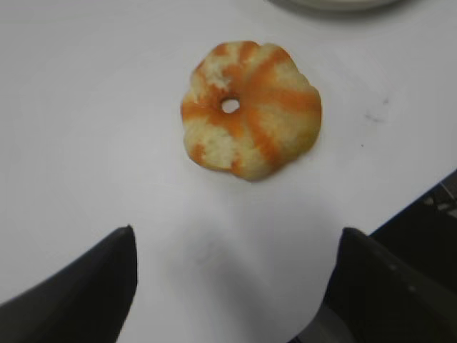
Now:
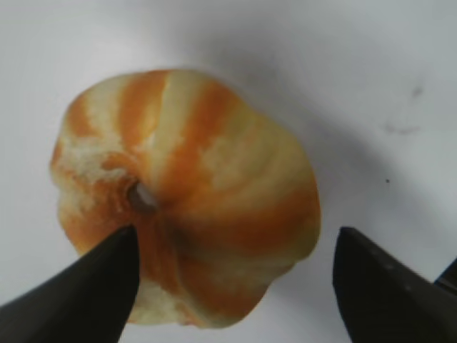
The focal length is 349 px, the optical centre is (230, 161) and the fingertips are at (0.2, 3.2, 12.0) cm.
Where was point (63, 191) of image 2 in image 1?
[193, 86]
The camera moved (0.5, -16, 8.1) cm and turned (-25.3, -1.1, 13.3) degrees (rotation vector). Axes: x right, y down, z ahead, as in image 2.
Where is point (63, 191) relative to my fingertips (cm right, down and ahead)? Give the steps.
In image 1: (193, 86)
Lens distortion: small
With the camera's turn undone = (193, 86) rotated by (25.3, 1.1, -13.3) degrees = (152, -90)
Shift in y = -90 − 191 = -281 px
Pixels from centre = -90 − 161 = -251 px
Depth = (focal length × move down − pixels from centre × move ahead) / shift = (349 × (-16) − (-251) × 8.1) / (-281) = (-5584 − (-2033.1)) / (-281) = -3550.9 / (-281) = 12.6 cm
Right of the camera = (x − centre x) × depth / focal length = (63 − 230) × 12.6 / 349 = -6.0 cm
Down from the camera = (y − centre y) × depth / focal length = (191 − 161) × 12.6 / 349 = 1.1 cm
Offset = (right, down, depth) − fingertips = (-6.0, 1.1, 12.6) − (0.2, 3.2, 12.0) = (-6.2, -2.1, 0.6) cm
Would the fingertips close on that exact spot? no
